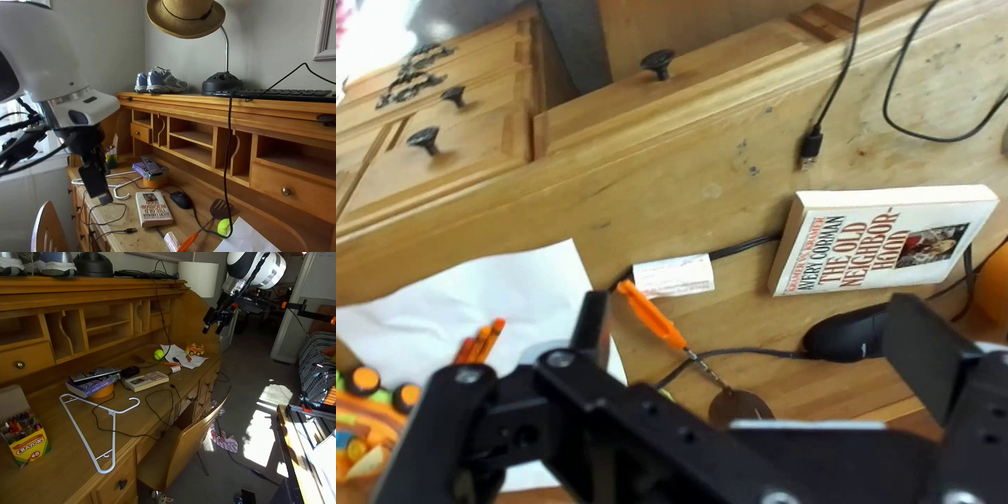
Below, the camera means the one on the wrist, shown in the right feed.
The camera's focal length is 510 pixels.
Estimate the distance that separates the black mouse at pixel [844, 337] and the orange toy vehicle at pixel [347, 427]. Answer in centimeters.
46.7
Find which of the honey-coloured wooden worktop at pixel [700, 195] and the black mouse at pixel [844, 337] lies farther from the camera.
black mouse
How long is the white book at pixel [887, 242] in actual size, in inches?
7.1
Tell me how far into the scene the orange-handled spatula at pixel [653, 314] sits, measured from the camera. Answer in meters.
0.456
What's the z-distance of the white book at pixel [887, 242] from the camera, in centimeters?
44.3
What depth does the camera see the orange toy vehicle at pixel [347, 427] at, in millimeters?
444
